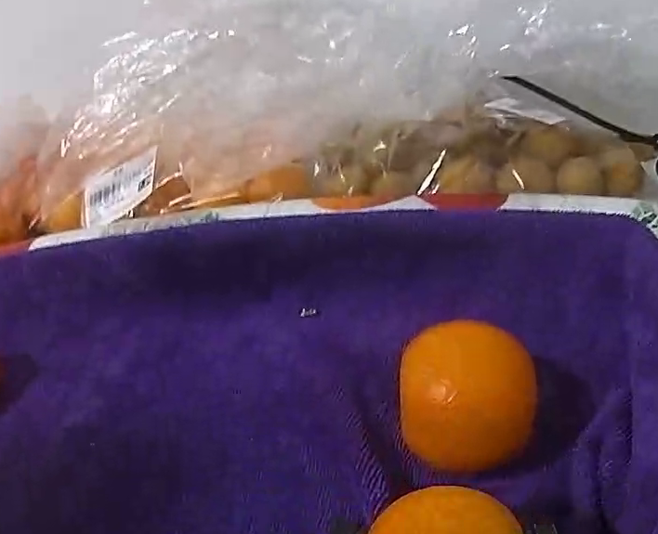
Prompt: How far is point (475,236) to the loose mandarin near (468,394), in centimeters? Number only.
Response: 7.9

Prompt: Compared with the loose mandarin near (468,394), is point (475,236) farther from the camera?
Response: Yes

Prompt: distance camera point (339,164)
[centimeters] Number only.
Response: 27.8

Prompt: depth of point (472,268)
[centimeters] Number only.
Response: 19.5

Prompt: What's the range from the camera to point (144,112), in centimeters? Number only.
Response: 31.3

